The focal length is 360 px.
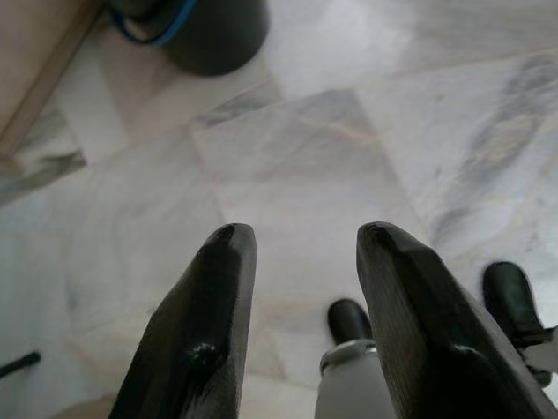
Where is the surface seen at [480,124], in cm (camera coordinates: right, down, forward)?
(36.2, -15.2, 62.7)

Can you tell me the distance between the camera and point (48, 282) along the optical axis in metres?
0.810

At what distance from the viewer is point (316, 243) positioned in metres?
0.645

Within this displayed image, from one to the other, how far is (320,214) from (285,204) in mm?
69

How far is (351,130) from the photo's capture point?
0.664 metres

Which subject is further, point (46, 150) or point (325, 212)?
point (46, 150)

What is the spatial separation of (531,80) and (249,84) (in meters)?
0.521

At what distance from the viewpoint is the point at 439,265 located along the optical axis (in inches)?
2.71

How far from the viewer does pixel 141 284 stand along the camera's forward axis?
727 mm

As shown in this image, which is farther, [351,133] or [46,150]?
[46,150]

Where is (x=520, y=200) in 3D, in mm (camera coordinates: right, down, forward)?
(413, -15, 597)

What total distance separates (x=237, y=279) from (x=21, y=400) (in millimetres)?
1028

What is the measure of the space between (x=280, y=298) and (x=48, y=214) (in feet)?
1.930

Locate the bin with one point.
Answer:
(203, 29)

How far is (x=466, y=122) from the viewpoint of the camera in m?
0.631

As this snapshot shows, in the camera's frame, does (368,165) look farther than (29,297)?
No

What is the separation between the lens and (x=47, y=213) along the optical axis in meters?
0.821

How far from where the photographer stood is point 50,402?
0.794 m
